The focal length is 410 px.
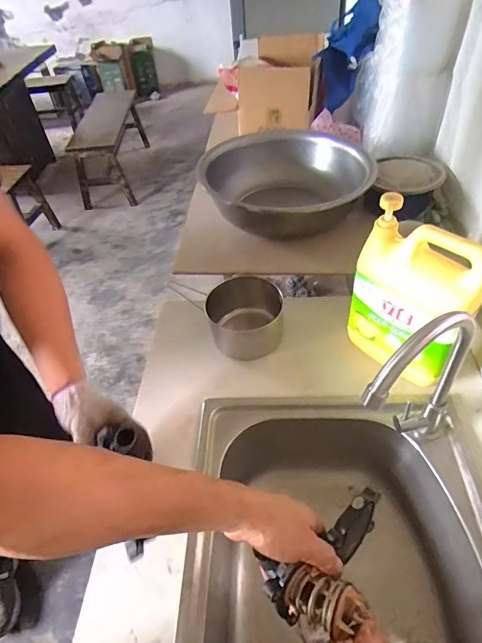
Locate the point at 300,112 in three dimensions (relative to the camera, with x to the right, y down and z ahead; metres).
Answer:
(0.162, -0.565, 1.096)

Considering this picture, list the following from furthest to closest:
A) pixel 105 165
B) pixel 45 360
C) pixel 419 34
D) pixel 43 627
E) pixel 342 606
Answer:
1. pixel 105 165
2. pixel 43 627
3. pixel 419 34
4. pixel 45 360
5. pixel 342 606

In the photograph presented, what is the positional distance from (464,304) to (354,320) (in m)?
0.20

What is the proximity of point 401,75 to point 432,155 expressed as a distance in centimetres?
21.1

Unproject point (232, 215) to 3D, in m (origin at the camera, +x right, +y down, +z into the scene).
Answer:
(-0.019, -0.237, 0.902)

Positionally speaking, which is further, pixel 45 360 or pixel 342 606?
pixel 45 360

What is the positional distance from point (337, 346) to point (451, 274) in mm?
246

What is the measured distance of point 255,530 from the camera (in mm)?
380

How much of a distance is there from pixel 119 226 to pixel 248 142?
1888mm

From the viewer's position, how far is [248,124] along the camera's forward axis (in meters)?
1.14

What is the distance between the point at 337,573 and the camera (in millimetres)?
407

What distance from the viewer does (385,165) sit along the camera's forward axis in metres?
0.94

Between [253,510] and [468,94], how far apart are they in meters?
0.91

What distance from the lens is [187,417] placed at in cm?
67.4

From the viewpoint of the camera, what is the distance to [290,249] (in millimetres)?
968

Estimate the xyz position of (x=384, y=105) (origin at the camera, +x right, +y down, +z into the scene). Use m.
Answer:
(0.331, -0.499, 0.933)

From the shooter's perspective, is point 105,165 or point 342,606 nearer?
point 342,606

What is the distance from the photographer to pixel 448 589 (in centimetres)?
58.8

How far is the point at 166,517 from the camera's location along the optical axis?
0.35 meters

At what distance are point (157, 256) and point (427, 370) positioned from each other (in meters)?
1.94

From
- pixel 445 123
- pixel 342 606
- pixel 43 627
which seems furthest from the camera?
pixel 43 627

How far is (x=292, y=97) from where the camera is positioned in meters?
1.07

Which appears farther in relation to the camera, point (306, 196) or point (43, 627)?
point (43, 627)
